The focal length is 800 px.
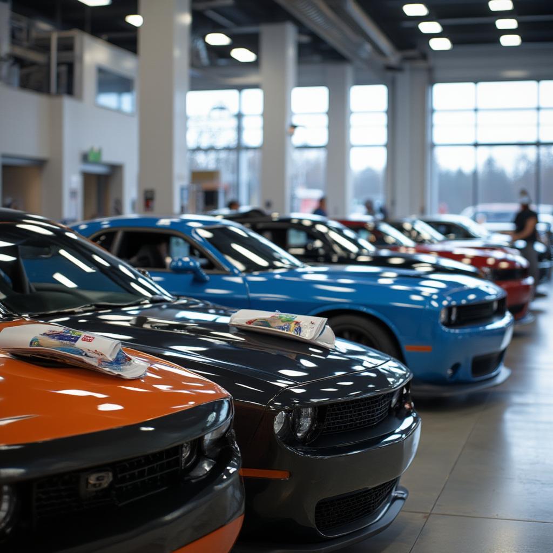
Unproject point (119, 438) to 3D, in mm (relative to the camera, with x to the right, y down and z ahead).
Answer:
(-412, 425, 2098)

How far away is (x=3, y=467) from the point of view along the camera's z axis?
188 centimetres

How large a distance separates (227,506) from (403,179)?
80.4 feet

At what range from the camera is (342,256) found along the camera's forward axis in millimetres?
8141

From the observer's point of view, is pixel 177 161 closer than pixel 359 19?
Yes

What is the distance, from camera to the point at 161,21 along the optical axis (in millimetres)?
12930

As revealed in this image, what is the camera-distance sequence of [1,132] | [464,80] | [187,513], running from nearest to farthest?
[187,513]
[1,132]
[464,80]

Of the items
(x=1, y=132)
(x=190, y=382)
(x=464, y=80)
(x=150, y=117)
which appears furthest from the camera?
(x=464, y=80)

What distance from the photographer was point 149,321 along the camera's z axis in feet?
11.7

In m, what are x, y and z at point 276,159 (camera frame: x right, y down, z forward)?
(-0.01, -2.69, 18.34)

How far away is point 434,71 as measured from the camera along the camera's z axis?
2678 centimetres

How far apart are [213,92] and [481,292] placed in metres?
24.3

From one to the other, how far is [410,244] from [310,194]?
19178 millimetres

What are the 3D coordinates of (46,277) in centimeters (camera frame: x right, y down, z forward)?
(-110, 1, 382)

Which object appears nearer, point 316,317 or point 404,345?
point 316,317

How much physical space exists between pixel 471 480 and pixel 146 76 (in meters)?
10.2

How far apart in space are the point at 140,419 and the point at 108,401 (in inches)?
4.8

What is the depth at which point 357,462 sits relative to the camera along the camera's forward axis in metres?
2.91

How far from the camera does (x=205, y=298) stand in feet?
18.7

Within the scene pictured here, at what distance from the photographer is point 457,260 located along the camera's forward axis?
10.3m

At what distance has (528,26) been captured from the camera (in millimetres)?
21047

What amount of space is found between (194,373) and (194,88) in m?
27.4

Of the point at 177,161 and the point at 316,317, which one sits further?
the point at 177,161
